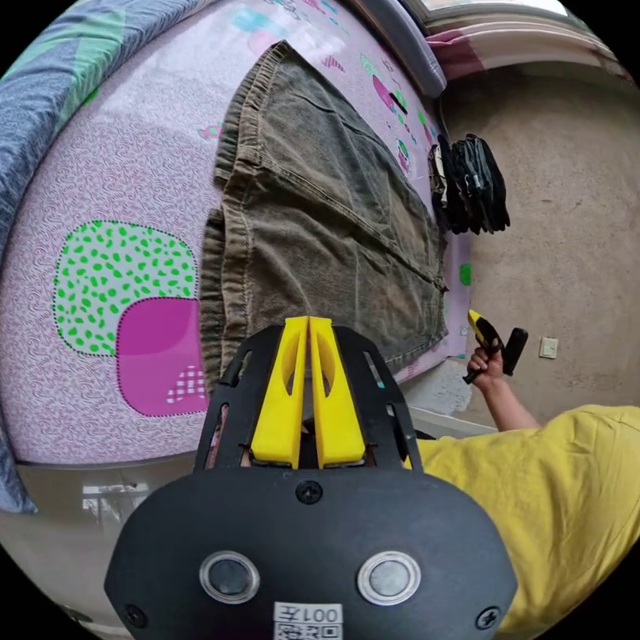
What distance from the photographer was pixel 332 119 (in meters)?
0.344

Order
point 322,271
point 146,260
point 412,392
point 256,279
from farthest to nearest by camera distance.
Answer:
point 412,392, point 322,271, point 256,279, point 146,260

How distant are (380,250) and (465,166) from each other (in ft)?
2.267

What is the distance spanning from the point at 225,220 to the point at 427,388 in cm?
142.4

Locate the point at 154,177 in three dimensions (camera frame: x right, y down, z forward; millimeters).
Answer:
(-176, -152, 169)

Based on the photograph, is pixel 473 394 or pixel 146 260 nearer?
pixel 146 260

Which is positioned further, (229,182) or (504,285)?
(504,285)

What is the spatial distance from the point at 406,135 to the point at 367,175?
507 mm

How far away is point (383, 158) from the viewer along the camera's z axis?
476 millimetres

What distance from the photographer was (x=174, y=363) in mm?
206

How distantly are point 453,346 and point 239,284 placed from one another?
131.2 cm

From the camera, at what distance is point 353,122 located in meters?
0.395

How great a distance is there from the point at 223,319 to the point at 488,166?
1099 mm

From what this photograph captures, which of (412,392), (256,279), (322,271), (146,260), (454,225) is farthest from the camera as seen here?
(412,392)

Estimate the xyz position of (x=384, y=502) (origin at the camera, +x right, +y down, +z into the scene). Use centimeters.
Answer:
(1.6, 4.5, 4.3)

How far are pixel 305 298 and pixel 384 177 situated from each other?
426mm

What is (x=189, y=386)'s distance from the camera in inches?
8.59

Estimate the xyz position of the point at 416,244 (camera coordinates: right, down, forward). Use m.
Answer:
(0.321, -0.251, 0.680)

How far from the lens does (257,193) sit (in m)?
0.252

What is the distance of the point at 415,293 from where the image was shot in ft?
2.201

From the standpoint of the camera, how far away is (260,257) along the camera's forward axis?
25.2cm

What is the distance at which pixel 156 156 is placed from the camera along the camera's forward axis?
0.165 m
